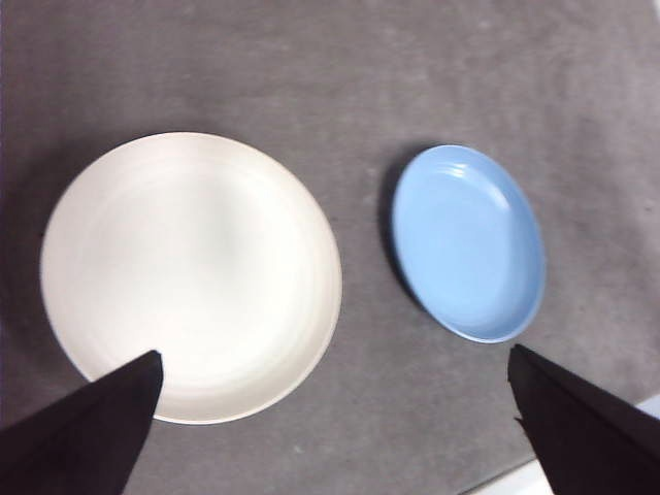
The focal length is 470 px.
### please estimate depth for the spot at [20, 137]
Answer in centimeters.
I'd say 30.8 cm.

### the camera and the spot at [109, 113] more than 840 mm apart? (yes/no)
no

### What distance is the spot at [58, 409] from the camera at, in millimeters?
Looks like 91 mm.

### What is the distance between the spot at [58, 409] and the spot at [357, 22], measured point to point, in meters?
About 0.489 m.

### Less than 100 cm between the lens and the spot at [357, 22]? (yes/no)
yes

